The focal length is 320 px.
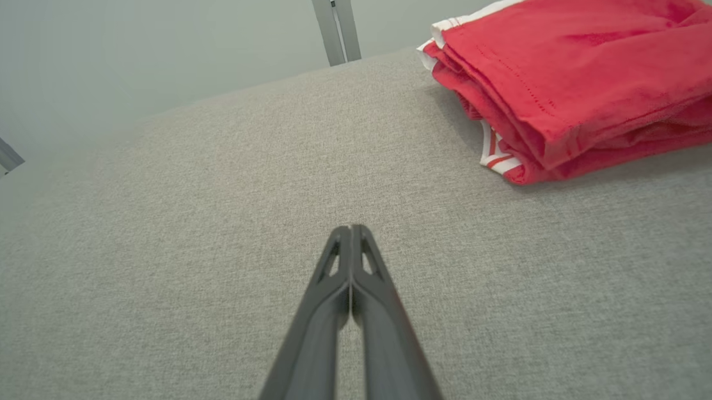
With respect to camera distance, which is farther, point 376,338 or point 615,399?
point 615,399

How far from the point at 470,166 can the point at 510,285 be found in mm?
85

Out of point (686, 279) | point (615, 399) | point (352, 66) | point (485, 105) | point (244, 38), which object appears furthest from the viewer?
point (244, 38)

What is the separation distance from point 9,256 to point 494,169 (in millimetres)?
423

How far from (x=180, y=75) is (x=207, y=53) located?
0.09 m

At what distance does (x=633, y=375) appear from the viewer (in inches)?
4.96

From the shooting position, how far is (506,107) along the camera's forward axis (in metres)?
0.18

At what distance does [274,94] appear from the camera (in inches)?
15.23

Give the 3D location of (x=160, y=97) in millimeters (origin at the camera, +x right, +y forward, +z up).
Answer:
(-485, 760, 255)

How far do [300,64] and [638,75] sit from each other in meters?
0.67

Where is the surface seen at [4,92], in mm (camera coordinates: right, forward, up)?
(-894, 728, 276)

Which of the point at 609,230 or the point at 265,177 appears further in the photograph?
the point at 265,177

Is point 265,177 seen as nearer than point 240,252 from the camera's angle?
No

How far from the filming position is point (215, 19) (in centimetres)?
65.7

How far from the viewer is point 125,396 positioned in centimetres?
16.3

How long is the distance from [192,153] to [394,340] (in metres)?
0.31

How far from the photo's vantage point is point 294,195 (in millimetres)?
230

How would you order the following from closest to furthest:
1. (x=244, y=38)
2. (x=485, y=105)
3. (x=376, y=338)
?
1. (x=376, y=338)
2. (x=485, y=105)
3. (x=244, y=38)

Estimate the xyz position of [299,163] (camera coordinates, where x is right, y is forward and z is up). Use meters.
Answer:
(-0.046, 0.257, 0.030)

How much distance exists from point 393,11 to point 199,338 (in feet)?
2.29

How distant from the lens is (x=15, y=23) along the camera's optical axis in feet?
2.07

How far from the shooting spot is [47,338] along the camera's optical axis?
0.20 meters

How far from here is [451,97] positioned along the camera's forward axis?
0.912 feet
